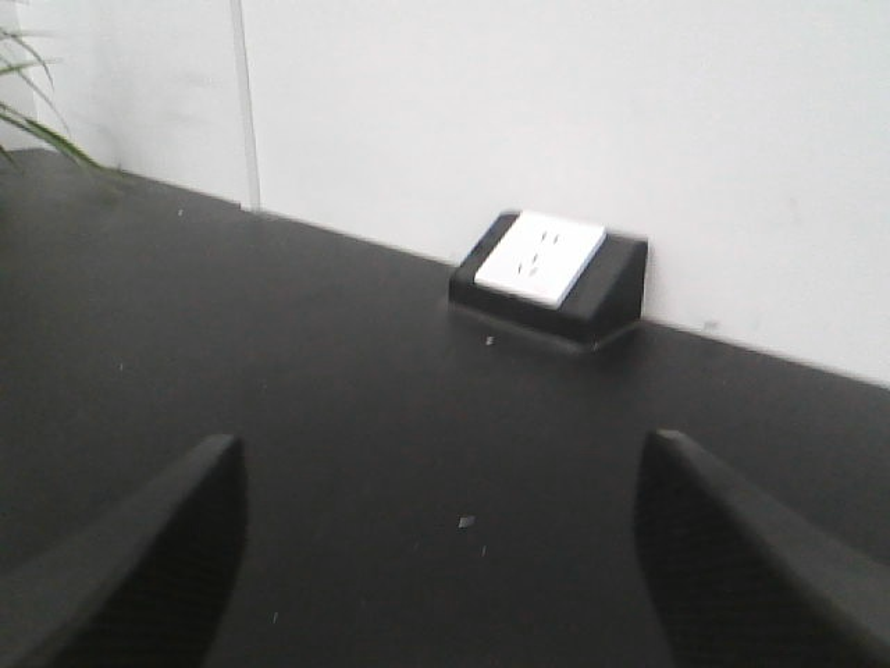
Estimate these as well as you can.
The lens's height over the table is 9 inches.
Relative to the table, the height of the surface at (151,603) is 7 inches.
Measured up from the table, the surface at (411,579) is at 0 inches.
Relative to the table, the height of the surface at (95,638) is 7 inches.
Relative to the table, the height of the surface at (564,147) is 5 inches.
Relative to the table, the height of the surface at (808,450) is 0 inches.
